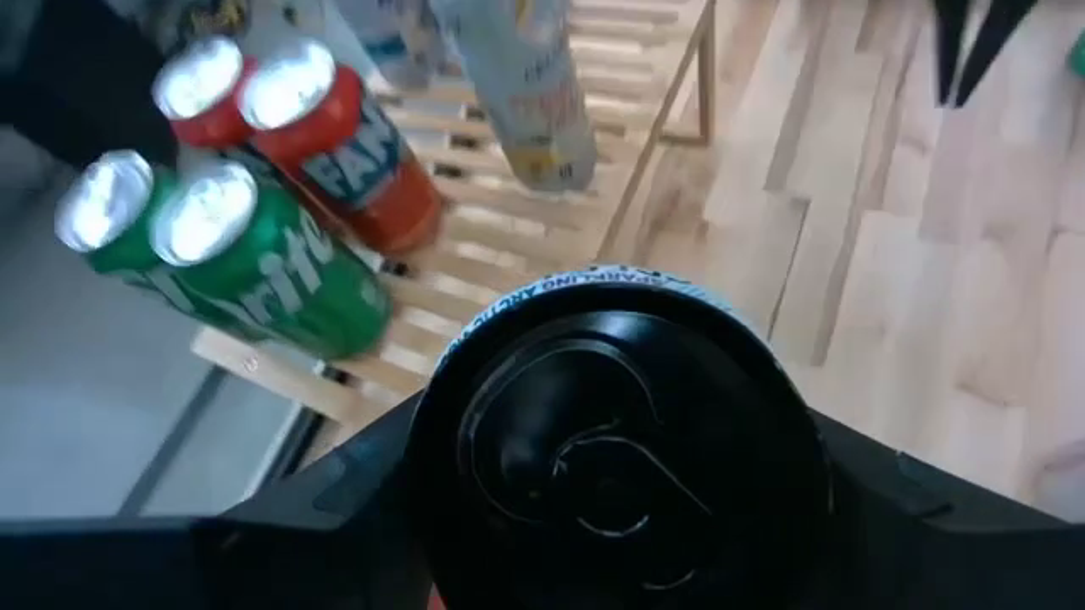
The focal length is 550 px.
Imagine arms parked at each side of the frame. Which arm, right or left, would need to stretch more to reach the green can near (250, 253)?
Right
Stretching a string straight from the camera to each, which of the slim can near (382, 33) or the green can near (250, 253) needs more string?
The slim can
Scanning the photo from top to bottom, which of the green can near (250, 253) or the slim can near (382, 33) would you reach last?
The green can
